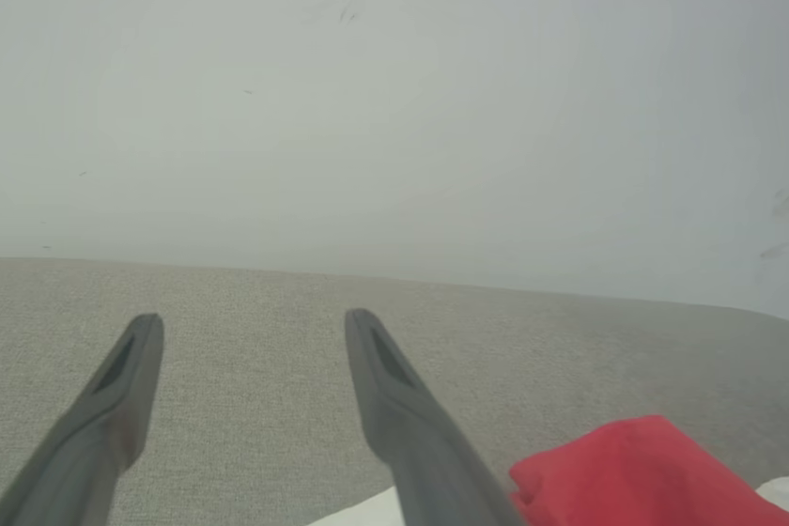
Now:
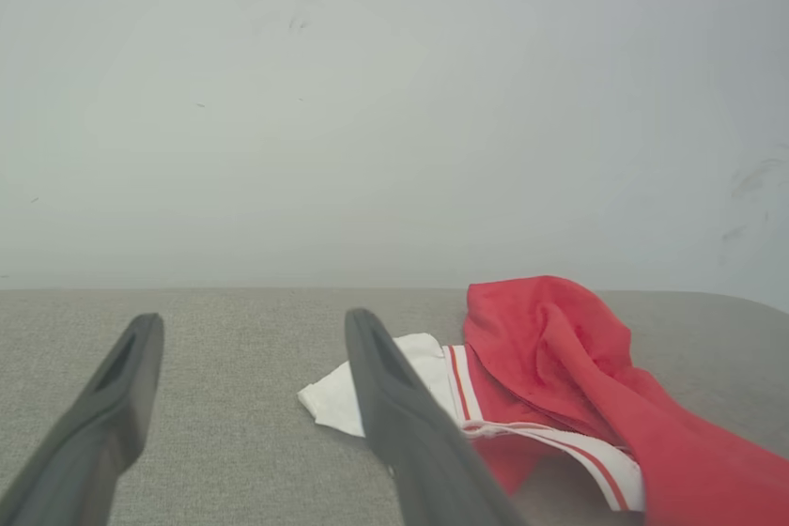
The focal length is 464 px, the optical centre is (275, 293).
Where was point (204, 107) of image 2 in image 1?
[251, 93]
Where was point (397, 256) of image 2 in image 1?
[429, 252]
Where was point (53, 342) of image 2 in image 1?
[100, 307]
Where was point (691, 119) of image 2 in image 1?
[736, 133]
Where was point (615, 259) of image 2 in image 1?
[648, 270]
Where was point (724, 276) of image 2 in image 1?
[758, 295]
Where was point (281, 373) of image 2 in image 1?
[316, 351]
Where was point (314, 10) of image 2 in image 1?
[365, 3]
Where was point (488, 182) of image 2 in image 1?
[526, 184]
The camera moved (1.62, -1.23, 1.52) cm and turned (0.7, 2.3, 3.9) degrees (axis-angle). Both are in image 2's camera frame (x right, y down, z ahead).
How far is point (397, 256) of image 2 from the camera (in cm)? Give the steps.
In image 1: (429, 252)
Lens distortion: small
Corrected for the turn = (429, 252) rotated by (-0.7, -2.3, -3.9) degrees = (406, 249)
Disparity in x = 406 - 397 = 9 px, too small to triangulate
Depth ≈ 66.7 cm
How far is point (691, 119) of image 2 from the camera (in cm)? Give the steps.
In image 1: (736, 133)
Lens distortion: too large to triangulate
Depth ≈ 61.6 cm
